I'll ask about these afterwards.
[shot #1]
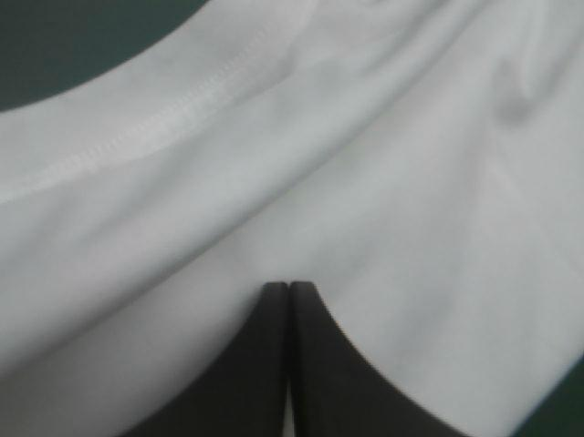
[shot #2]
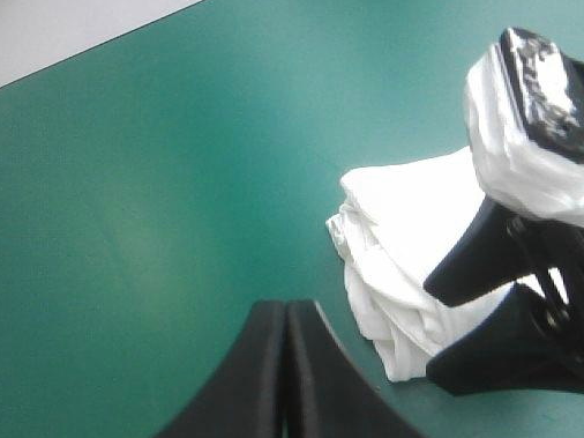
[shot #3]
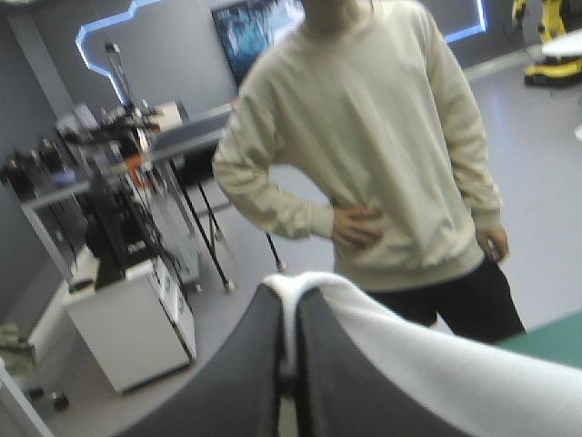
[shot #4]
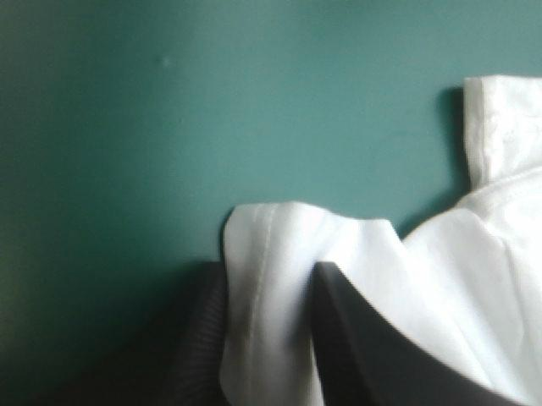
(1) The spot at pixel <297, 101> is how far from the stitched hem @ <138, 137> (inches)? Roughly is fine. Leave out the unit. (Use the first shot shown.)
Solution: 2
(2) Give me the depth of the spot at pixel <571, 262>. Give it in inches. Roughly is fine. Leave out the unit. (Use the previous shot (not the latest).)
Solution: 81
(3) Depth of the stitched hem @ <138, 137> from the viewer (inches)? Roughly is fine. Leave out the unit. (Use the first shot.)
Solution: 5
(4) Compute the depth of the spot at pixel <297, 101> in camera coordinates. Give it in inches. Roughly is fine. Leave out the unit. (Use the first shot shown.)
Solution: 6
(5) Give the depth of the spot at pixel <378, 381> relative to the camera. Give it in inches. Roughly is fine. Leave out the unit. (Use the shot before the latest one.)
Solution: 3
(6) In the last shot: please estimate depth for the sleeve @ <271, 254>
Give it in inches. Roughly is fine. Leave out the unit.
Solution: 5
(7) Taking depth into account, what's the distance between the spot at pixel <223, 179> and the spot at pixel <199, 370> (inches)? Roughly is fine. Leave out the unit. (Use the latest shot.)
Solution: 2
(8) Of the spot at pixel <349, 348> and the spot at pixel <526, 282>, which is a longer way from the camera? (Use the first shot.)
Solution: spot at pixel <526, 282>
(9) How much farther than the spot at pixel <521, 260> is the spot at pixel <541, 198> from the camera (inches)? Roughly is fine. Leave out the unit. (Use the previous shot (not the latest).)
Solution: 17
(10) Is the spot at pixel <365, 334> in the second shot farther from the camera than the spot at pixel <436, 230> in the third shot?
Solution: Nope.
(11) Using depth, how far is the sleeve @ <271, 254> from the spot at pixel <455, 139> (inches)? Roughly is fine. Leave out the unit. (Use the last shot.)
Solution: 3
